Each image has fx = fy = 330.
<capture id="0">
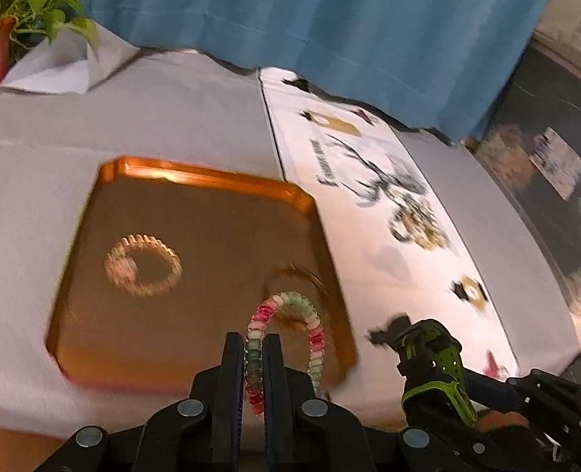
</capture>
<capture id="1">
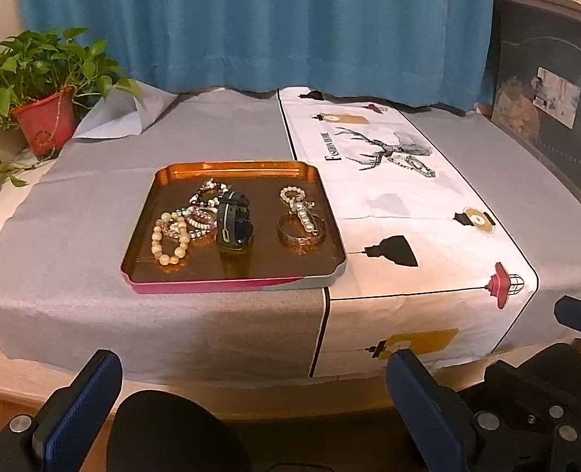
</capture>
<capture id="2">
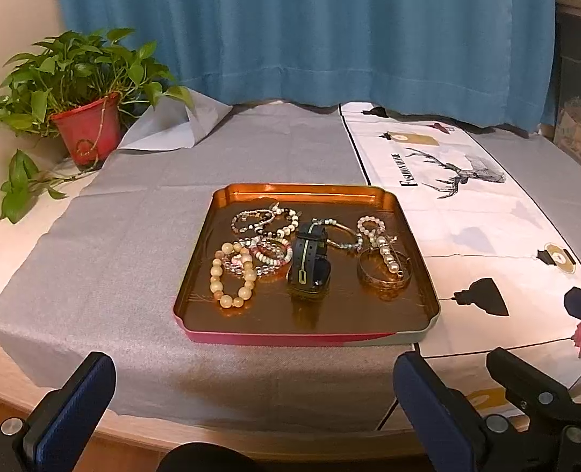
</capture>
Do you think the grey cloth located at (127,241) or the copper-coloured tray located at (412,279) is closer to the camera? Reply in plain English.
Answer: Going with the copper-coloured tray.
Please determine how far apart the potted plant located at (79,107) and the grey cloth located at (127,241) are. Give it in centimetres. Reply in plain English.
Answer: Best guess: 32.4 cm.
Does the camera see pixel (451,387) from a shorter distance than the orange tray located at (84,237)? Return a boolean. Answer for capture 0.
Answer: true
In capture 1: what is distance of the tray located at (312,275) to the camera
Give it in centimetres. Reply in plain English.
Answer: 33.6 cm from the camera.
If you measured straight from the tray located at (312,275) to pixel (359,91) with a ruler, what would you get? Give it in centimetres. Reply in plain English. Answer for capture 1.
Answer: Close to 64.7 cm.
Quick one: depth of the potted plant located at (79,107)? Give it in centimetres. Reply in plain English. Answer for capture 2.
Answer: It's 49.4 cm away.
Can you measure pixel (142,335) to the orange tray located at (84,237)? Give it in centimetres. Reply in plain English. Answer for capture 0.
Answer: Looks like 11.3 cm.
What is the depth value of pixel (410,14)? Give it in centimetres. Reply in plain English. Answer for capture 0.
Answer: Roughly 55.8 cm.
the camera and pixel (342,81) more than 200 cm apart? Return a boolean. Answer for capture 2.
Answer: false
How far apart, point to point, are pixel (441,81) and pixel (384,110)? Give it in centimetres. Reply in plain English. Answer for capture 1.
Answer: They're about 20.5 cm apart.
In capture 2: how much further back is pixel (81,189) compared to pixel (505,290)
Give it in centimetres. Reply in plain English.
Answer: Approximately 21.5 cm.
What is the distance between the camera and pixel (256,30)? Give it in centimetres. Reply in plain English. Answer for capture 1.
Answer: Estimated at 69.1 cm.
